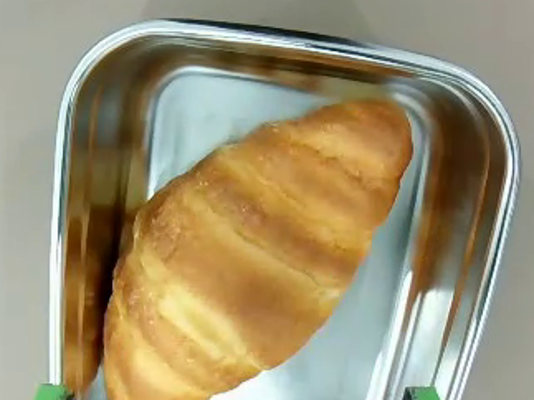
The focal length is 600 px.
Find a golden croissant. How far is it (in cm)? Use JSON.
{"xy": [248, 255], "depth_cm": 17.6}
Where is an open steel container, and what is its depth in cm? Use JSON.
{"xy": [488, 147], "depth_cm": 16.0}
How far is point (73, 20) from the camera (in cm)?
20.1
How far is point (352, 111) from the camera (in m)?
0.179
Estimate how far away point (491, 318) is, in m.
0.221
